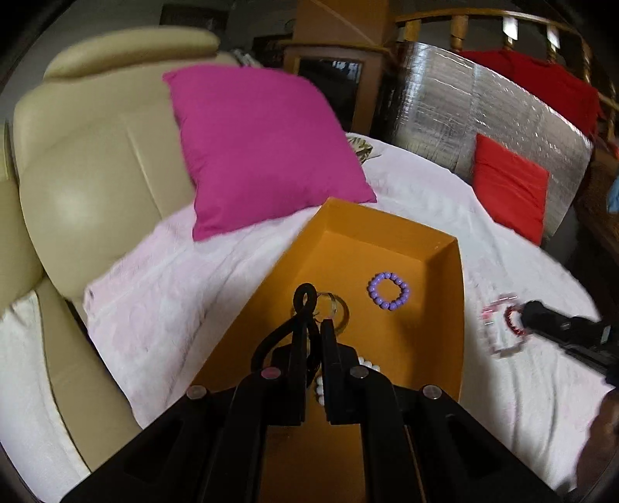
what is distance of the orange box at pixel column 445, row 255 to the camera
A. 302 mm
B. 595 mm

A

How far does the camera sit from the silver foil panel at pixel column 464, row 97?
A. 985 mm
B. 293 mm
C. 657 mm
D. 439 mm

C

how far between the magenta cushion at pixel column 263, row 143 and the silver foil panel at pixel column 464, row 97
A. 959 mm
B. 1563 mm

A

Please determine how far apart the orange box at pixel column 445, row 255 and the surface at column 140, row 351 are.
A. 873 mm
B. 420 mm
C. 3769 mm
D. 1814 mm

B

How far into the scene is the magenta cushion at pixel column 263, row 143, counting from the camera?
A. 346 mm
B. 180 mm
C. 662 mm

A

